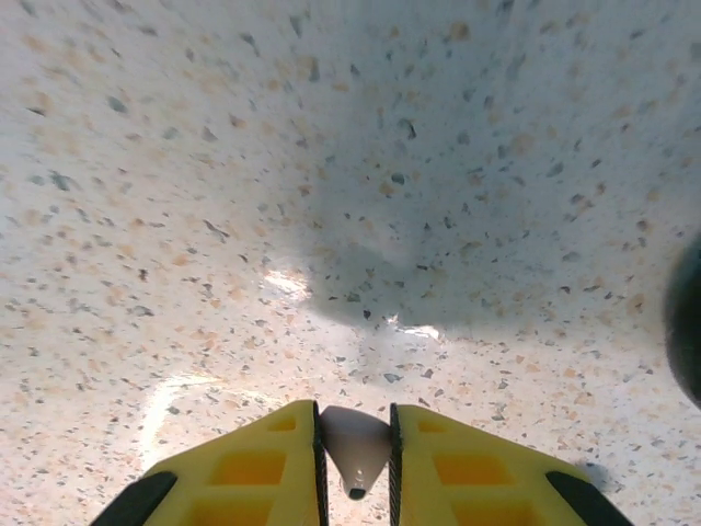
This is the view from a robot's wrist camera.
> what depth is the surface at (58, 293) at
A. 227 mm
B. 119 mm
B. 119 mm
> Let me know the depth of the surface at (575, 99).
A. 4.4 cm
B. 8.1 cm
B. 8.1 cm
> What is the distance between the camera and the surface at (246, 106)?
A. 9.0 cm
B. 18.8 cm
A. 9.0 cm
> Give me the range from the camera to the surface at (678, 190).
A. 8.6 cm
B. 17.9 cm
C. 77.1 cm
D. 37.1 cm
A. 8.6 cm
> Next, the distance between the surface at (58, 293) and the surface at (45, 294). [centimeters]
0.4 cm
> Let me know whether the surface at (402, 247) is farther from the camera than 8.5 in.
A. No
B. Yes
A. No
